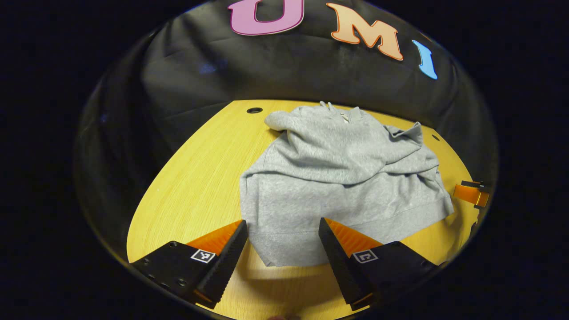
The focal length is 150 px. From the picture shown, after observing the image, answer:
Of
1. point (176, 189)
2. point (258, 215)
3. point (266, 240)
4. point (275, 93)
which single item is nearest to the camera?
point (266, 240)

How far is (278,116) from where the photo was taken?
26.2 centimetres

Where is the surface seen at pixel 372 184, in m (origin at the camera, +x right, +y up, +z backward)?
(0.143, -0.042, -0.197)

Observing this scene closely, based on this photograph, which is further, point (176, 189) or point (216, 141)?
point (216, 141)

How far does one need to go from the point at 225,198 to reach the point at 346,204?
7.20 inches

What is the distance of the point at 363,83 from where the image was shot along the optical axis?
0.433 meters

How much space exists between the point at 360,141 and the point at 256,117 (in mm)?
308

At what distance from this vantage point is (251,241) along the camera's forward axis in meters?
0.147

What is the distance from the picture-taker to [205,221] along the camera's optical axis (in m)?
0.169

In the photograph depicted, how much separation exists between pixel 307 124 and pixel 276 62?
0.387m

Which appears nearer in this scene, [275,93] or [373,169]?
[373,169]

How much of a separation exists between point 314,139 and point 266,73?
426mm

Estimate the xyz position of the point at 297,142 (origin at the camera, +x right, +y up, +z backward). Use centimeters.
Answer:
(2.1, 3.5, -22.1)

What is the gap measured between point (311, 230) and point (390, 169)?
19.4 cm

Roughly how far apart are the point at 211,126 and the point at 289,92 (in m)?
0.331

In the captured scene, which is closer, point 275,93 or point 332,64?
point 332,64

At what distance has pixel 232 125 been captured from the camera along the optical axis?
383 mm

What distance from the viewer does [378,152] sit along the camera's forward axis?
0.722 feet

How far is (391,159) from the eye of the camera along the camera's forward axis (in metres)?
0.213

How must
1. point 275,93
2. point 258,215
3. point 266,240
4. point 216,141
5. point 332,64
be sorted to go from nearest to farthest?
point 266,240
point 258,215
point 216,141
point 332,64
point 275,93

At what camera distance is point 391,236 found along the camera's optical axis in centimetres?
12.9

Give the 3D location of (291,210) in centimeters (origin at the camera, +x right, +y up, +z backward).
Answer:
(1.0, -7.5, -18.2)

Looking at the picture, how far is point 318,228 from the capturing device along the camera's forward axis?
159 mm
